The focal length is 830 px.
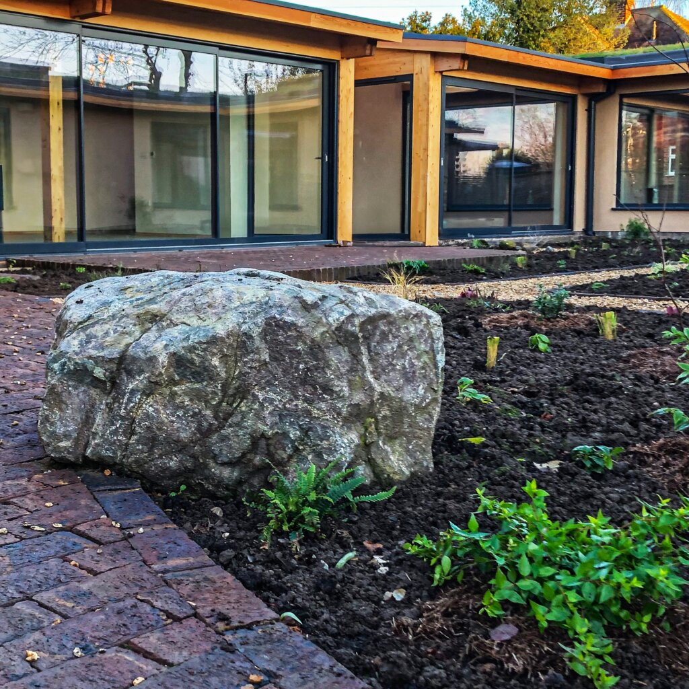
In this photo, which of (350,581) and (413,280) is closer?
(350,581)

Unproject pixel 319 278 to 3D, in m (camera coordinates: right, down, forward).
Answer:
(-0.25, -0.64, 8.18)

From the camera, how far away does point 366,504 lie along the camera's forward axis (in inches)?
102

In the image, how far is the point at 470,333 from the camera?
503cm

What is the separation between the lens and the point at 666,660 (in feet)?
5.88

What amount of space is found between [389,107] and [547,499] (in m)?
12.1

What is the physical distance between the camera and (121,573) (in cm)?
207

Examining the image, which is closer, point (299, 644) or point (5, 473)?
point (299, 644)

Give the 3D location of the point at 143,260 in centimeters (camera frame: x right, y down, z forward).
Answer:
(-217, -91, 899)

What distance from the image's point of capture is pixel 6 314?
561 cm

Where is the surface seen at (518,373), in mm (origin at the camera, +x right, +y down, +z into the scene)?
(849, 143, 4066)

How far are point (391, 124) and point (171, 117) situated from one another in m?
4.39

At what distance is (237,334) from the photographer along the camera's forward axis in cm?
252

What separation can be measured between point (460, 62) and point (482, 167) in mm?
2441

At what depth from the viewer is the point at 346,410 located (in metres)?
2.60

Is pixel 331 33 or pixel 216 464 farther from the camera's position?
pixel 331 33

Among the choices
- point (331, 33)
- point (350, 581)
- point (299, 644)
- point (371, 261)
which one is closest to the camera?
point (299, 644)

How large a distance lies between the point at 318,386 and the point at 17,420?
1.40 meters

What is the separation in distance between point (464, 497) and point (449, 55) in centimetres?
1109

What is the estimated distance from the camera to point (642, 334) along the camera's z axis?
16.3 ft

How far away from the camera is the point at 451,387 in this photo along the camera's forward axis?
12.5 ft

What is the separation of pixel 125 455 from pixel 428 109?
10915 mm

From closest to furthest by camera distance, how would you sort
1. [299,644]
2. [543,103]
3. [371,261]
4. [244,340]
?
[299,644], [244,340], [371,261], [543,103]
